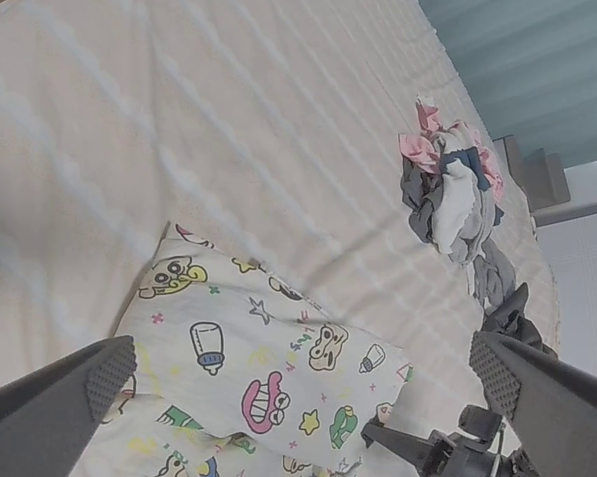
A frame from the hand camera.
**what is distance of the point at (x=532, y=308) to the camera
Tell me briefly.**
About 125.7 centimetres from the camera.

**what is distance of the point at (x=575, y=111) to the camera
Tell me briefly.**
About 149.4 centimetres from the camera.

**what is distance of the point at (x=254, y=209) to the camera
Tell me briefly.**
About 37.0 centimetres from the camera.

**what is distance of the point at (x=352, y=127) to the camera
Tell me briefly.**
About 54.4 centimetres from the camera.

**what is distance of the point at (x=125, y=330) to the camera
Tell me briefly.**
About 23.2 centimetres from the camera.

**what is distance of the point at (x=437, y=260) to the camera
Tell me briefly.**
About 70.2 centimetres from the camera.

